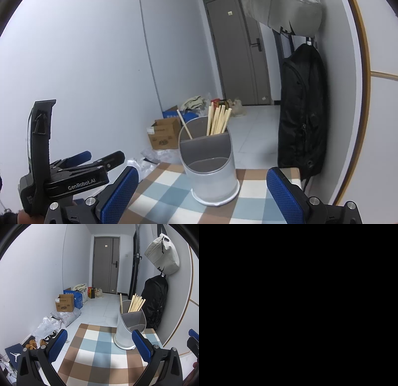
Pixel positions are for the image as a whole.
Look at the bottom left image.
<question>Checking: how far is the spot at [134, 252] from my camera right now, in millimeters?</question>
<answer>1584</answer>
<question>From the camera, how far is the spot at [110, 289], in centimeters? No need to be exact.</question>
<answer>248</answer>
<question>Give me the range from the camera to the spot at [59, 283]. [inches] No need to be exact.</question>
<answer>42</answer>
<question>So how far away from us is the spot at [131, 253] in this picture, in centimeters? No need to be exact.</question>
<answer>175</answer>
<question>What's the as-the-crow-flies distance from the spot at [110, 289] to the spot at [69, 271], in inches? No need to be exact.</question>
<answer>60</answer>
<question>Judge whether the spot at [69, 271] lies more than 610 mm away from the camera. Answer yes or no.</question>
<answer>Yes.</answer>
